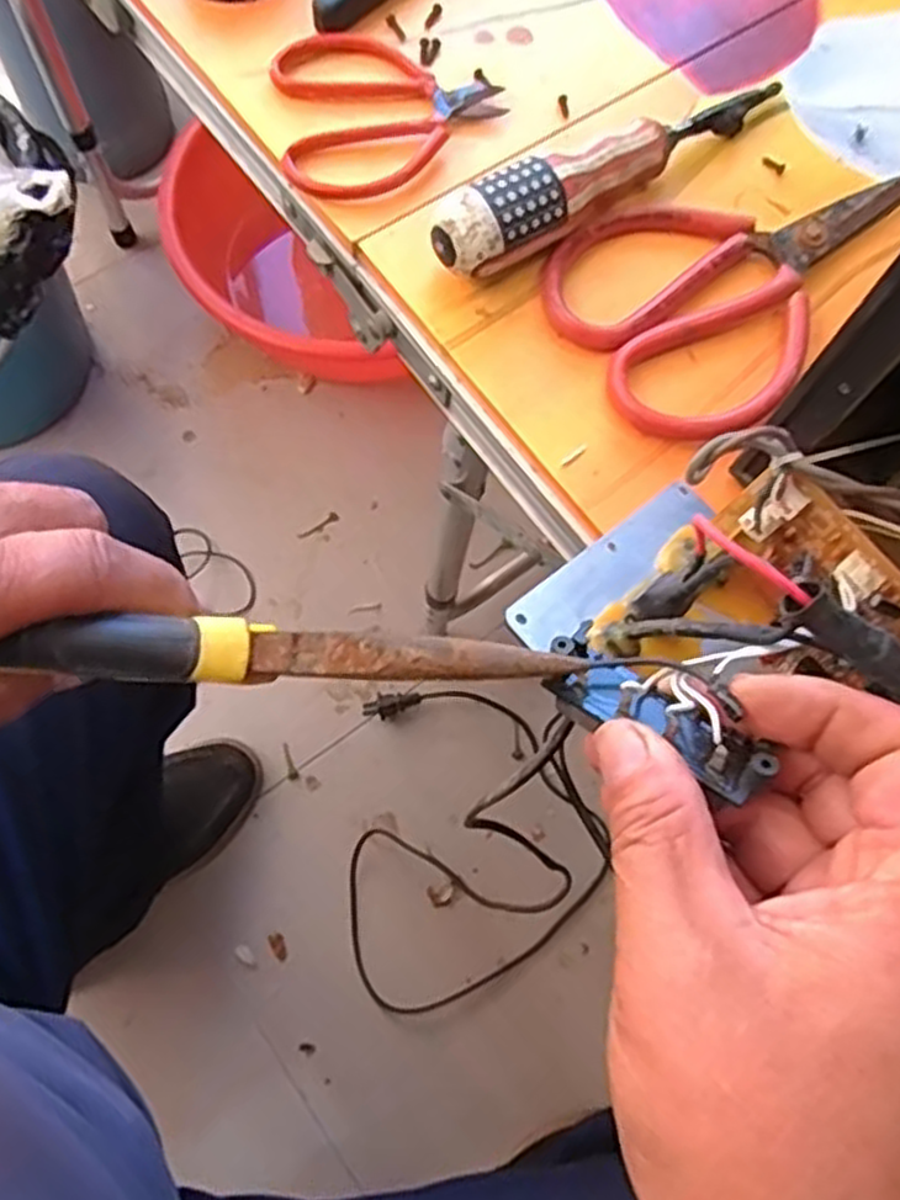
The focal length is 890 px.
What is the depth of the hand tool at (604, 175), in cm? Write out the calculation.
Edge pixels: (434, 254), (778, 82)
True span parallel to the image plane: about 16.0 cm
Span in pixels = sqrt((778 - 434)^2 + (254 - 82)^2) = 385 px
Distance from the camera = focal length * true span / span in pixels = 890 * 16.0 / 385 = 37.0 cm
